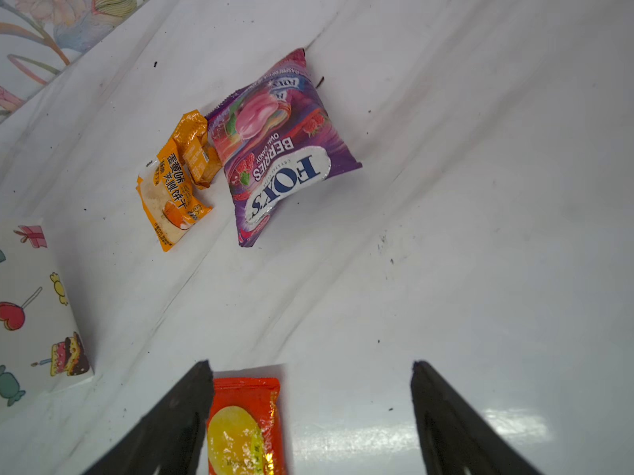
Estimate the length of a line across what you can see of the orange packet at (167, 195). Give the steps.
True size ≈ 6.3 cm
Opposite edges: (143, 208), (192, 182)
Size in pixels = √((192 - 143)² + (208 - 182)²) = 55 px
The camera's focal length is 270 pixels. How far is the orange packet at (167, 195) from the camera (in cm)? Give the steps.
Depth = focal length · true size / size in pixels = 270 · 6.3 / 55 = 30.9 cm
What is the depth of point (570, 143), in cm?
19.5
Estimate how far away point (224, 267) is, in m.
0.289
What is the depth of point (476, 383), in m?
0.195
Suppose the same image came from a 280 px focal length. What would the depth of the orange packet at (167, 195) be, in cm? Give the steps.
Depth = focal length · true size / size in pixels = 280 · 6.3 / 55 = 32.1 cm
